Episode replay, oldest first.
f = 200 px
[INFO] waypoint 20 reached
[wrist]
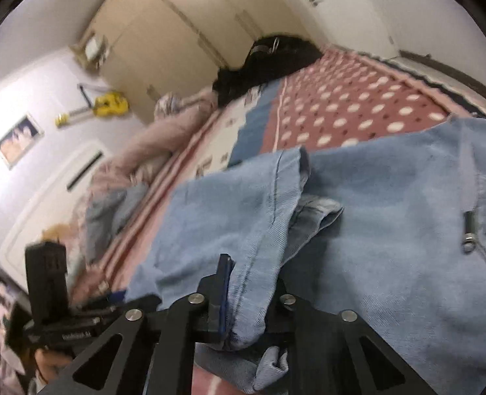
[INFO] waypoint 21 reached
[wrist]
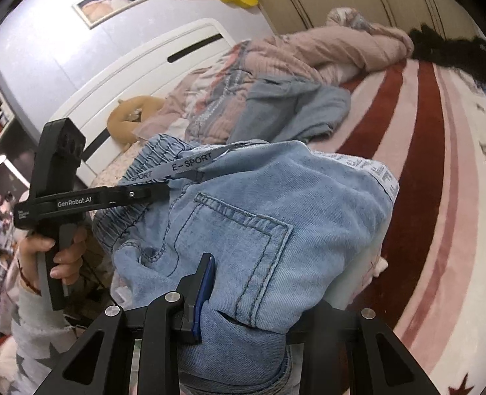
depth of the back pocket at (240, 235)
Approximately 4.2 inches.
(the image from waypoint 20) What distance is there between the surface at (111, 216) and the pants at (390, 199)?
Straight line: 32.0 inches.
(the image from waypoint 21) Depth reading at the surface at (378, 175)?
4.1 inches from the camera.
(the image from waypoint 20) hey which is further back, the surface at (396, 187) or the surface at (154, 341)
It would be the surface at (396, 187).
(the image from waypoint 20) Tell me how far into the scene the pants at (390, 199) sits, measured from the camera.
Maybe 4.3 inches.
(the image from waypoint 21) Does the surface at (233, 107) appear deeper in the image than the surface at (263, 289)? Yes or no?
yes
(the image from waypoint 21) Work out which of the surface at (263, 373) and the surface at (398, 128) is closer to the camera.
Should be the surface at (263, 373).
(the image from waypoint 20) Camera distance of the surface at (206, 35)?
Estimated at 56.1 inches.
